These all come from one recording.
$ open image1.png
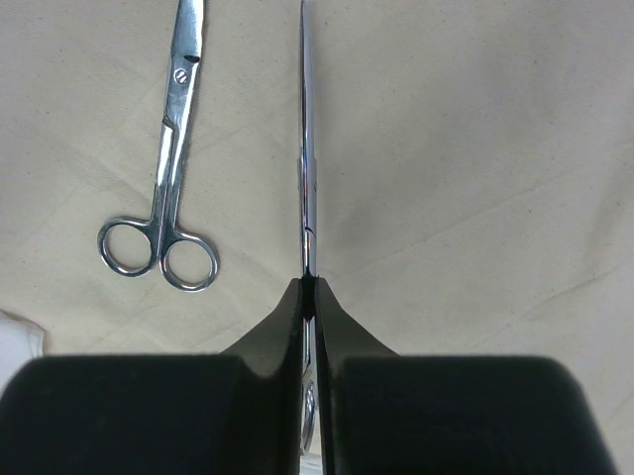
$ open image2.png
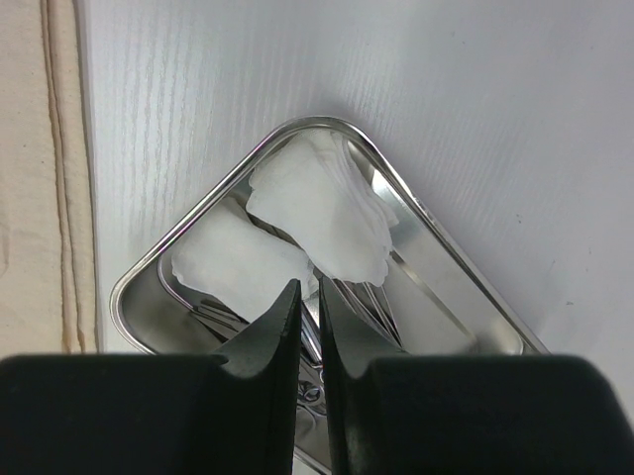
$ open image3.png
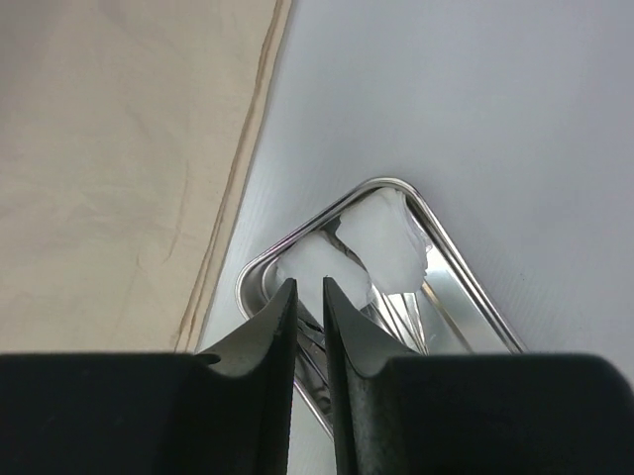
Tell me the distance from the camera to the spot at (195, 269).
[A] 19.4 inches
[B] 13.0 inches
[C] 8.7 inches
[B]
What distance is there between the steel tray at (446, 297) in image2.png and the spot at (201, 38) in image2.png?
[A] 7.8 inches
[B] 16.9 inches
[A]
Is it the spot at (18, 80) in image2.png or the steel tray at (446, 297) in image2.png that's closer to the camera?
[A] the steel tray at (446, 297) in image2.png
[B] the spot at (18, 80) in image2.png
[B]
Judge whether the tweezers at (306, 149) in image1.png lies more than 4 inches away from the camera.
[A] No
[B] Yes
[B]
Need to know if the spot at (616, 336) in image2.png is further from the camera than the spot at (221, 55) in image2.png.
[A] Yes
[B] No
[A]
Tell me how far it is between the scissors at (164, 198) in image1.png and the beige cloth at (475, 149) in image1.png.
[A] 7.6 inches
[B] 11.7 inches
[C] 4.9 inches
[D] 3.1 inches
[C]
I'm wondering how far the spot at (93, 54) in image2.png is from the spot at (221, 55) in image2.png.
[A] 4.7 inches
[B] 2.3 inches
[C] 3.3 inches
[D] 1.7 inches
[B]
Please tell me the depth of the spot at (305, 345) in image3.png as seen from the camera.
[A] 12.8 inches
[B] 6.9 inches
[A]
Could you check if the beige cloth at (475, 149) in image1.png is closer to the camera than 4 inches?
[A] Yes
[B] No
[B]
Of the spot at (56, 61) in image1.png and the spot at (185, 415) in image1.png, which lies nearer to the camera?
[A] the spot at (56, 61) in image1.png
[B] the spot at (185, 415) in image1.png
[B]
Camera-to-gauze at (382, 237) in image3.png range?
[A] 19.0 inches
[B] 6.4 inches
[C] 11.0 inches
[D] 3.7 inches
[C]
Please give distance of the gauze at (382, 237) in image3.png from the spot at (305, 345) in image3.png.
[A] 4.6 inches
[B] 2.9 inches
[A]
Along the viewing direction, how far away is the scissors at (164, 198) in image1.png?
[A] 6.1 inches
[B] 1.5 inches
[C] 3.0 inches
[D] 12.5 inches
[A]
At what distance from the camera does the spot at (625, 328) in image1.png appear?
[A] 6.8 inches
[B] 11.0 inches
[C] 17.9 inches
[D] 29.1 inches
[A]
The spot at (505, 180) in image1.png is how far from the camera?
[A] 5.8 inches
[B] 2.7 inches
[A]
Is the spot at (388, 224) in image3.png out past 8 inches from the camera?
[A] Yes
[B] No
[A]
